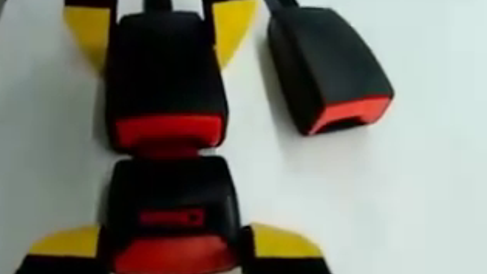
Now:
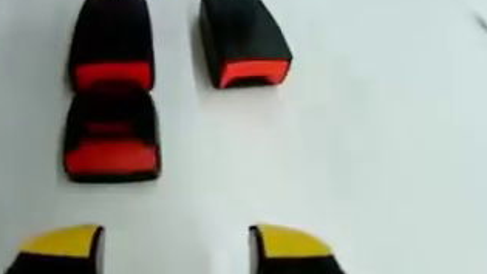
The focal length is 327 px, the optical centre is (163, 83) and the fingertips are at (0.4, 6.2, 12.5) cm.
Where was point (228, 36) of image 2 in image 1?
[318, 69]
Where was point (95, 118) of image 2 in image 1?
[150, 205]
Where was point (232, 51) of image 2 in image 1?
[329, 90]
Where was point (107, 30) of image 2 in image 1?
[152, 68]
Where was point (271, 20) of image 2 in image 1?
[360, 43]
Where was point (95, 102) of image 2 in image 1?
[147, 179]
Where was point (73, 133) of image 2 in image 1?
[120, 223]
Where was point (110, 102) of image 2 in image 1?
[169, 179]
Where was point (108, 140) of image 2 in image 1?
[176, 235]
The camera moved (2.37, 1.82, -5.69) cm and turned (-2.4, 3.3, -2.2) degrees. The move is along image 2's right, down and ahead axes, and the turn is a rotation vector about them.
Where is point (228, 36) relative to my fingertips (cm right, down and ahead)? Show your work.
Match in image 1: (318, 69)
Lens distortion: too large to triangulate
Depth ~ 20.0 cm
Right of the camera = (x - centre x) * depth / focal length = (228 - 163) * 20.0 / 327 = 4.0 cm
Down from the camera = (y - centre y) * depth / focal length = (36 - 83) * 20.0 / 327 = -2.9 cm
From the fingertips = (right, down, depth) - fingertips = (4.0, -2.9, 20.0) - (0.4, 6.2, 12.5) = (3.6, -9.1, 7.5) cm
Between the fingers? no
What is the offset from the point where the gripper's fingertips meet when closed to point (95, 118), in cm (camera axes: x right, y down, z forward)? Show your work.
Match in image 1: (150, 205)
Lens distortion: small
With the camera's turn undone = (150, 205) rotated by (2.4, -3.3, 2.2) degrees = (127, 189)
Parallax in y = 189 - 118 = 71 px
Pixels from centre = 189 - 83 = 106 px
Depth = (focal length * move down - pixels from centre * move ahead) / parallax = (327 * 1.82 - 106 * (-5.69)) / 71 = (595.14 - (-603.14)) / 71 = 1198.28 / 71 = 16.9 cm
Right of the camera = (x - centre x) * depth / focal length = (95 - 163) * 16.9 / 327 = -3.5 cm
Down from the camera = (y - centre y) * depth / focal length = (118 - 83) * 16.9 / 327 = 1.8 cm
From the fingertips = (right, down, depth) - fingertips = (-3.5, 1.8, 16.9) - (0.4, 6.2, 12.5) = (-3.9, -4.4, 4.4) cm
Between the fingers? no
